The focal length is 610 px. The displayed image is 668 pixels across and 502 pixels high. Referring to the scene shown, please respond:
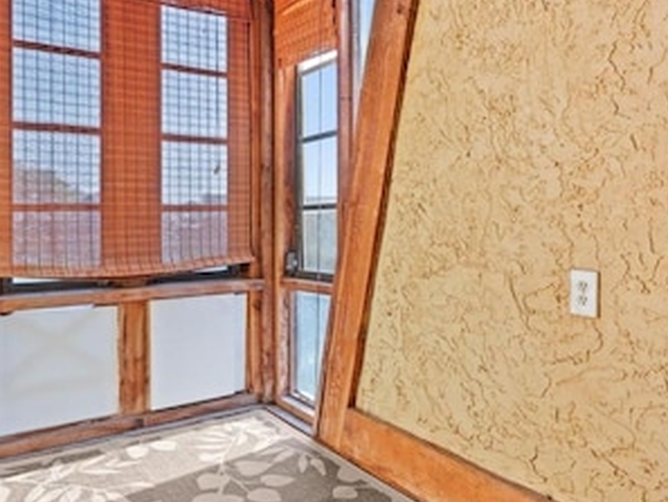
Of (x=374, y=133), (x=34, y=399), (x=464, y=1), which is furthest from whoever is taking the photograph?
(x=34, y=399)

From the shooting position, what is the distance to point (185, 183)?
10.4ft

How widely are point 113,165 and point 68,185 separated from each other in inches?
8.6

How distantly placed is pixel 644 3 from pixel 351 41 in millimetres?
1622

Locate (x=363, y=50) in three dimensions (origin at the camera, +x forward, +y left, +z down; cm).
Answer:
(287, -15, -97)

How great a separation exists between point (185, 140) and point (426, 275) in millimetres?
1562

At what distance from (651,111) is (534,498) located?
1167 mm

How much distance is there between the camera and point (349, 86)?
2.87m

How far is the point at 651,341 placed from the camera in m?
1.51

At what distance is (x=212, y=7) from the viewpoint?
10.4 feet

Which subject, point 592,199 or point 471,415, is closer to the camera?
point 592,199

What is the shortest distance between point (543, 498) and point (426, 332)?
691 mm

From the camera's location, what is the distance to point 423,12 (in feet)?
7.34

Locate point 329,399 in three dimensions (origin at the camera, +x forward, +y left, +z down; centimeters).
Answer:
(280, 1, 66)

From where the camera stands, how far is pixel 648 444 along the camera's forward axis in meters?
1.53

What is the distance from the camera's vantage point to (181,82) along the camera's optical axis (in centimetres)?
313

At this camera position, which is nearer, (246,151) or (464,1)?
(464,1)

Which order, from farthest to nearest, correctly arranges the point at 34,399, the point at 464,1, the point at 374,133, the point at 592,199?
1. the point at 34,399
2. the point at 374,133
3. the point at 464,1
4. the point at 592,199

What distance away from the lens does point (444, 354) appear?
86.5 inches

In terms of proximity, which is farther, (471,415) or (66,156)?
(66,156)

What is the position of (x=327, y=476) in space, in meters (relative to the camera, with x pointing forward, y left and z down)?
(2.54, 0.02, 0.90)

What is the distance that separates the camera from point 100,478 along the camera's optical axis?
8.58 ft

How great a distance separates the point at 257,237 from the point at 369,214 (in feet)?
3.54
